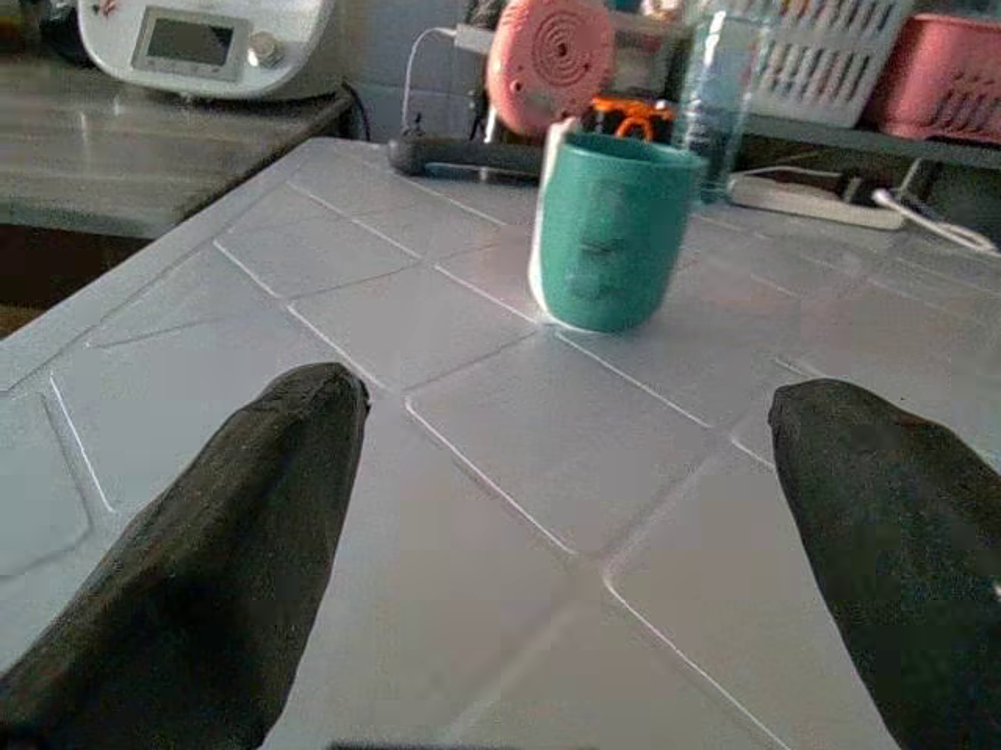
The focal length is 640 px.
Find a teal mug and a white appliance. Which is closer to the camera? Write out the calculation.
Teal mug: pixel (617, 196), depth: about 29.6 cm
White appliance: pixel (196, 47), depth: about 74.0 cm
Compare the depths: 29.6 < 74.0
Closer to the camera: teal mug
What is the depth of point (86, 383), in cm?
24.7
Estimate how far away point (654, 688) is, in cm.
16.6
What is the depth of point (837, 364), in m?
0.36
